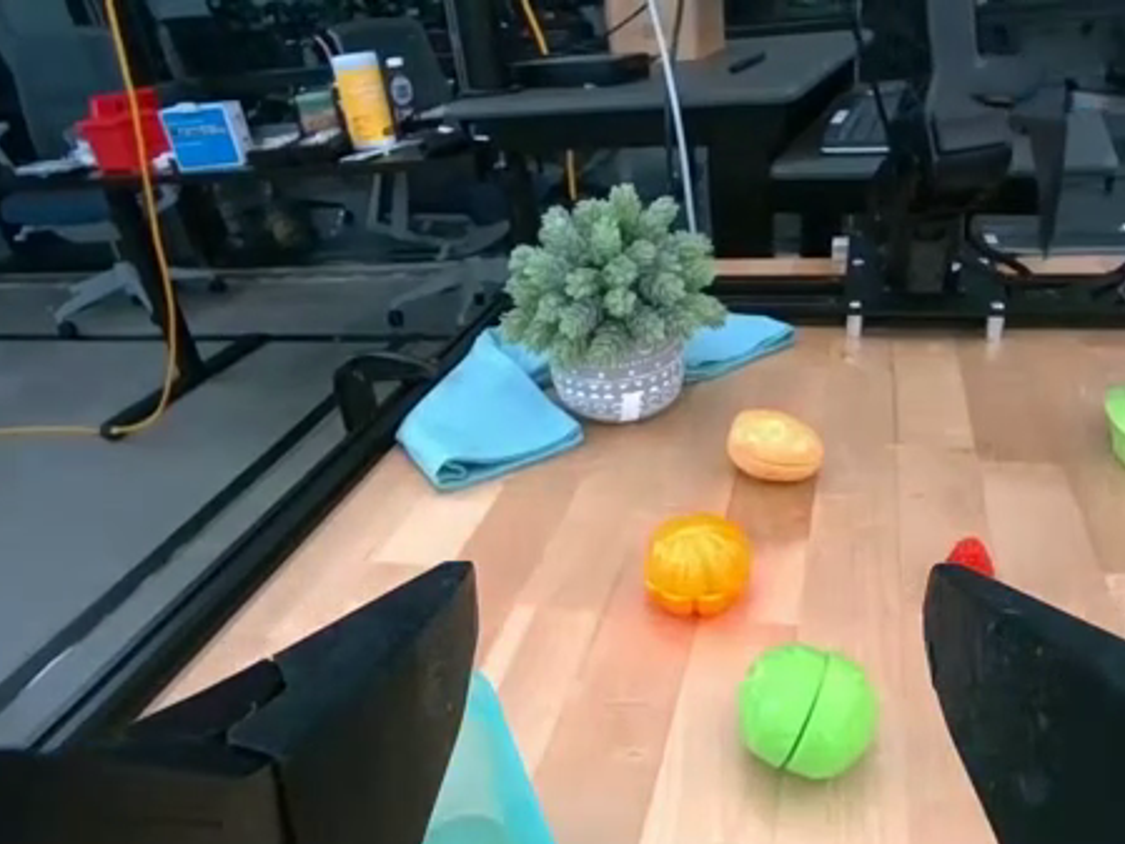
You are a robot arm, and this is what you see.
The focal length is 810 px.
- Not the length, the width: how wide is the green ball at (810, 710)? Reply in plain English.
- Somewhere near 4.9 centimetres.
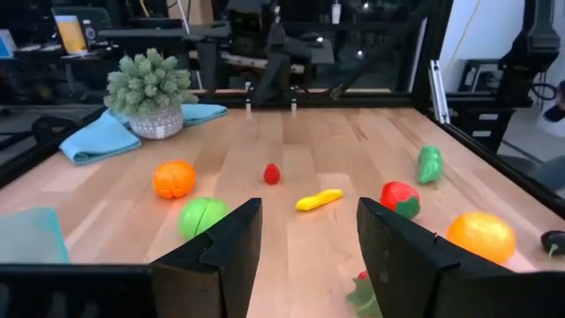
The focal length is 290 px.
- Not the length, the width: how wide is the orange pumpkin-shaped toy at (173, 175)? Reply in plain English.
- Somewhere near 5.0 centimetres.
